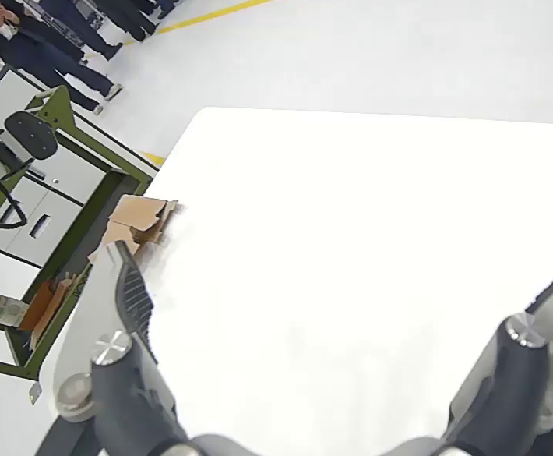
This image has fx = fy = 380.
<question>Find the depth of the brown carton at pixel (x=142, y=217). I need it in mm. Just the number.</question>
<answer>681</answer>
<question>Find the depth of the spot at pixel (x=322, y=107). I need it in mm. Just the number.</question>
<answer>1603</answer>
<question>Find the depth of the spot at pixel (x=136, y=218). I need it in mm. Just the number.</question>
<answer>691</answer>
